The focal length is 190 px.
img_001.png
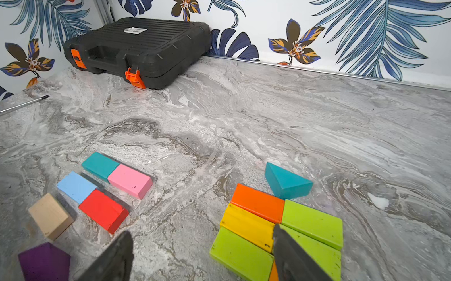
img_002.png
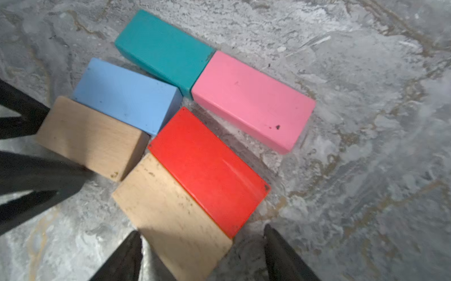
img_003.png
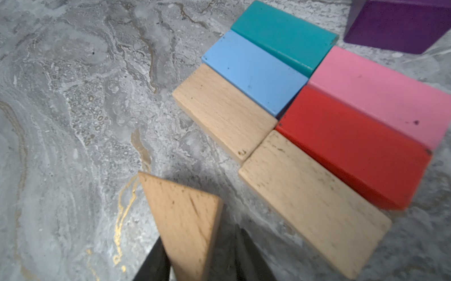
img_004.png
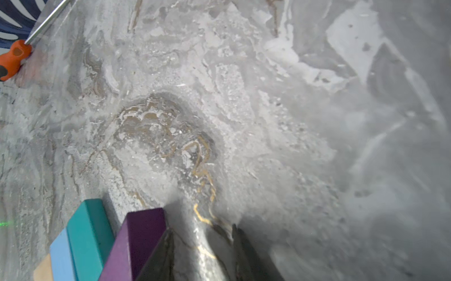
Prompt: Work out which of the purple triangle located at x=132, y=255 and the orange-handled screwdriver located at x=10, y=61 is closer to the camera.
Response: the purple triangle

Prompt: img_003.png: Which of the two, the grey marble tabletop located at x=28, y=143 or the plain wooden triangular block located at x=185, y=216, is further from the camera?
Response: the grey marble tabletop

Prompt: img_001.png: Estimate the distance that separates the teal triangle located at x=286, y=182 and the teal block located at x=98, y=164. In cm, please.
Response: 28 cm

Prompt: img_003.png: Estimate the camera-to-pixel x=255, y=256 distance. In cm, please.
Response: 8 cm

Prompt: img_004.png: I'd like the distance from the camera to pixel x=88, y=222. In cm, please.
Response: 13 cm

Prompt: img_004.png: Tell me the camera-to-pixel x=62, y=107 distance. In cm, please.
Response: 20 cm

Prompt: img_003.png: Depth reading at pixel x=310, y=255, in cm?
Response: 10 cm

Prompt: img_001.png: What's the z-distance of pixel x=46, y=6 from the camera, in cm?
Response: 51 cm

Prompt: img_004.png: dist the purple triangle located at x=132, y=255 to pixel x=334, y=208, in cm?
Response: 9 cm

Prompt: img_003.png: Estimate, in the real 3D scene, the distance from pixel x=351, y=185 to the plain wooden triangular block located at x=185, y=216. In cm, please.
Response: 8 cm

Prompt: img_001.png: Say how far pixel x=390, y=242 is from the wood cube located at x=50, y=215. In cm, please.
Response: 41 cm

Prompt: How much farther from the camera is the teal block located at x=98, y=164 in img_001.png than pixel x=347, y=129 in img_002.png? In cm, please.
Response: 17 cm

